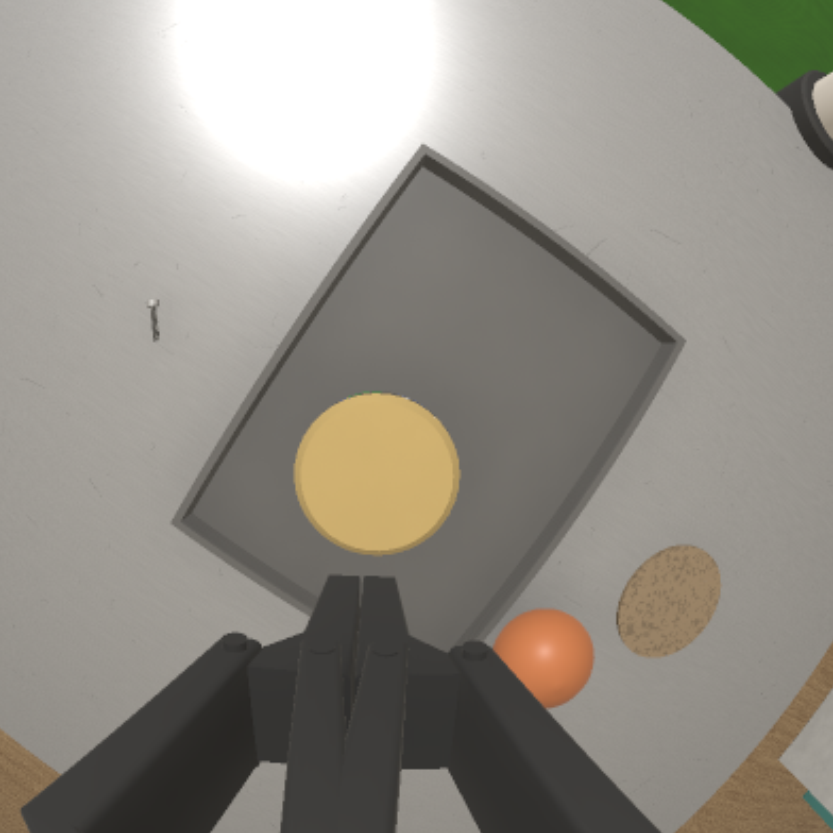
The side of the gripper that the tray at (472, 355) is on is the right.
Distance from the claw tips to the can is estimated at 5.5 inches.
On the wrist cam picture, the bolt is away from where the fingers aim, vertically, by 3.6 inches up.
To line up with the bolt, the gripper must shift left.
Relative to where the gripper currently aims, the point at (71, 664) lies 9.0 inches to the left and 6.1 inches down.
The ball lies to the gripper's right.
In the camera picture, the vertical way to aim at the ball is down.
